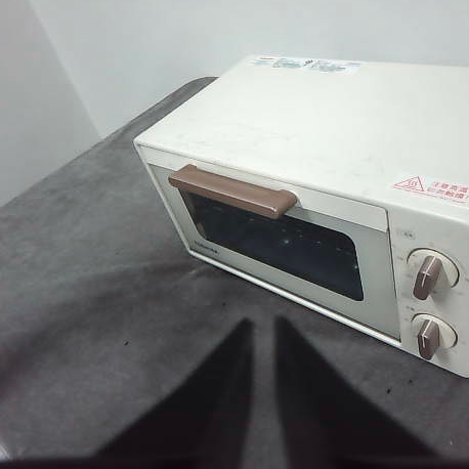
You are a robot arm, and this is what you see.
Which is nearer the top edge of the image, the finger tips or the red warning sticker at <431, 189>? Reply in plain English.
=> The red warning sticker at <431, 189> is closer to the top edge than the finger tips.
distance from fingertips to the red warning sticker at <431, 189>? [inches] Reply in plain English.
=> The gap between the jaw tips and the red warning sticker at <431, 189> is about 9.2 in.
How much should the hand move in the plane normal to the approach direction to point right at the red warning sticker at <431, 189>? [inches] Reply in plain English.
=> To line the gripper up with the red warning sticker at <431, 189> in its own frame, it should move 4.6 in to the right and 0.9 in down.
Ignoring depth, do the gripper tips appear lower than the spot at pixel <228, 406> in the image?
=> No.
